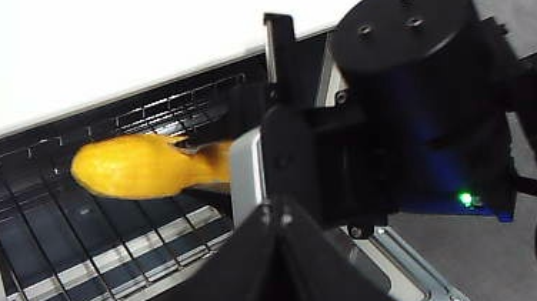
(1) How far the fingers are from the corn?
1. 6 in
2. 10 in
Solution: 2. 10 in
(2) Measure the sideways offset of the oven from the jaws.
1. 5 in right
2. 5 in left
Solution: 2. 5 in left
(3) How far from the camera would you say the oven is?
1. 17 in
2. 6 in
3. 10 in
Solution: 1. 17 in
